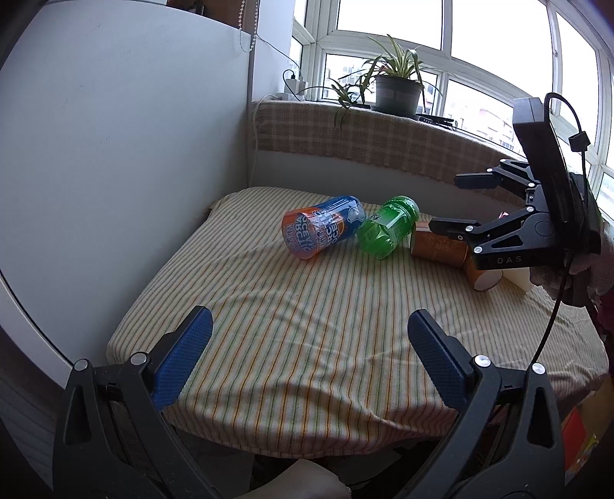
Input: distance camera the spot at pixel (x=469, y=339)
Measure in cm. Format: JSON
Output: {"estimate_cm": 21.4}
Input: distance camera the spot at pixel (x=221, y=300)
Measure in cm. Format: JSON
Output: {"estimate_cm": 23.9}
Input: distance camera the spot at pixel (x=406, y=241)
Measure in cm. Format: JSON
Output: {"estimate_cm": 37.9}
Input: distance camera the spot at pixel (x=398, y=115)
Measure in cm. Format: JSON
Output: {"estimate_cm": 54.2}
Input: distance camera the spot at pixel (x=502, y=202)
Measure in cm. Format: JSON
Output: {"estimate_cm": 49.1}
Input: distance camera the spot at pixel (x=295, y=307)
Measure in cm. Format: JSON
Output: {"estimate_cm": 24.8}
